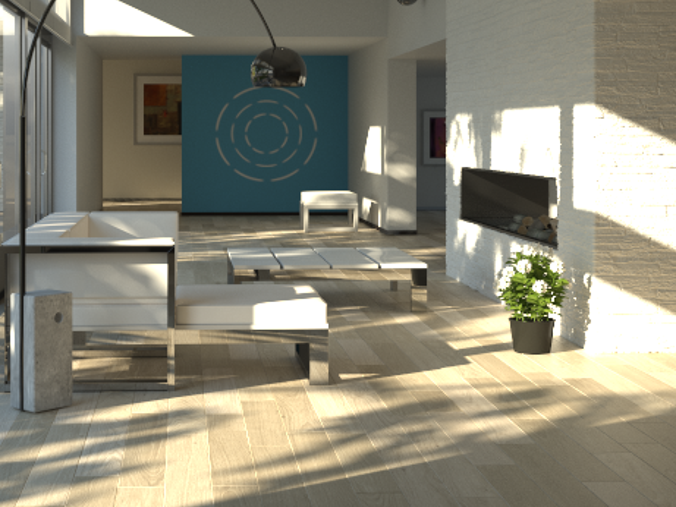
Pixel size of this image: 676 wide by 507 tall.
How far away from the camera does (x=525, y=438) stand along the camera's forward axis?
16.3 feet

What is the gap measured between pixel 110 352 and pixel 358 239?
7.50 metres

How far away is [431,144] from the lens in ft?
62.5

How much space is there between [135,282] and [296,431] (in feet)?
3.91

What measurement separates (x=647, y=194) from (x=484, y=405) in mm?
1861

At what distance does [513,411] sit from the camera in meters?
5.45

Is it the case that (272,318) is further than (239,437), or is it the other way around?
(272,318)

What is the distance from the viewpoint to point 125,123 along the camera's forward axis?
69.6ft

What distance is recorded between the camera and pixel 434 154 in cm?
1906

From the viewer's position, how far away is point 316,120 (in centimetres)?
1773

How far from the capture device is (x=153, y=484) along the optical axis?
4265 millimetres

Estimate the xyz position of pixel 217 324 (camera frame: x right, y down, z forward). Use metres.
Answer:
(-0.54, 0.32, 5.86)

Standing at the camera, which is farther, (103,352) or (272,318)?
(103,352)

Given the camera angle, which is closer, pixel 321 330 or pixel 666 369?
pixel 321 330

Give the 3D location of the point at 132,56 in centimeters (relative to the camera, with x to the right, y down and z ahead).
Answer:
(-284, -272, 1774)

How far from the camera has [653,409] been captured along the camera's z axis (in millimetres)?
5511

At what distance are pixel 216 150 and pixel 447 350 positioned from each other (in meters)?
11.1

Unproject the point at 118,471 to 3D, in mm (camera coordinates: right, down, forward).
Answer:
(-741, 729, 4418)

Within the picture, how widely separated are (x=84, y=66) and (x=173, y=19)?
1629 mm

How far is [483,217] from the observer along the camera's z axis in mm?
10014

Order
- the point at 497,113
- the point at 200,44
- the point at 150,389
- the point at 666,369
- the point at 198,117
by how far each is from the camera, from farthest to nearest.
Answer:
the point at 198,117 > the point at 200,44 > the point at 497,113 > the point at 666,369 > the point at 150,389

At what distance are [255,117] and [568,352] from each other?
11.2m

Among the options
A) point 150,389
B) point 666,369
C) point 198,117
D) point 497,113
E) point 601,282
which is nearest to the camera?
point 150,389
